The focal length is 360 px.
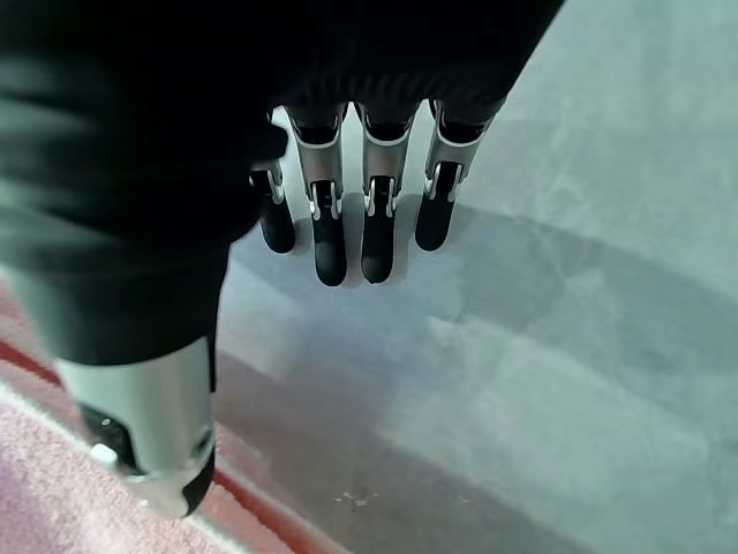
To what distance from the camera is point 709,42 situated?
148mm

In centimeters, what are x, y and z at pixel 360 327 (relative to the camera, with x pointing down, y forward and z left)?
(1.6, 17.1, -0.4)

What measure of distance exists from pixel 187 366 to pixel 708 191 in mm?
257

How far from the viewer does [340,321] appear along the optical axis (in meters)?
0.172

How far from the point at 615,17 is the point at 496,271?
0.117m

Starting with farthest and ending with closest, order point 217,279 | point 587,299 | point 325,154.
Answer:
point 587,299 > point 325,154 > point 217,279

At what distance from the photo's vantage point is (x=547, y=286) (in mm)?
166

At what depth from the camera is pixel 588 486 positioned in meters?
0.150

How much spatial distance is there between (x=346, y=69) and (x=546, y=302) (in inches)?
5.48

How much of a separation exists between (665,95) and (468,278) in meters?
0.110

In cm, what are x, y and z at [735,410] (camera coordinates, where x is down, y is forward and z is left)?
(4.9, 15.2, -16.2)

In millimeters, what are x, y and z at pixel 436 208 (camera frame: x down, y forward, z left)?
(-34, 147, -34)

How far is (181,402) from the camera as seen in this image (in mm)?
73

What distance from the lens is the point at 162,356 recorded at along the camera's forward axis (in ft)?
0.212

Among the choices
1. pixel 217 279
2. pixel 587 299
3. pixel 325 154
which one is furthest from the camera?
pixel 587 299

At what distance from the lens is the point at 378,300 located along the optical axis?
0.551 feet

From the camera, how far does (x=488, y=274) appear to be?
164mm

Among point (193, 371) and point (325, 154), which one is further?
point (325, 154)

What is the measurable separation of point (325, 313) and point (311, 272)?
0.066ft

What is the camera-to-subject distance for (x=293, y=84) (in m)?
0.062

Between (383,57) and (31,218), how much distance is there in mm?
60

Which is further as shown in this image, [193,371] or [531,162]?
[531,162]

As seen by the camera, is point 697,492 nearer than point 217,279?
No
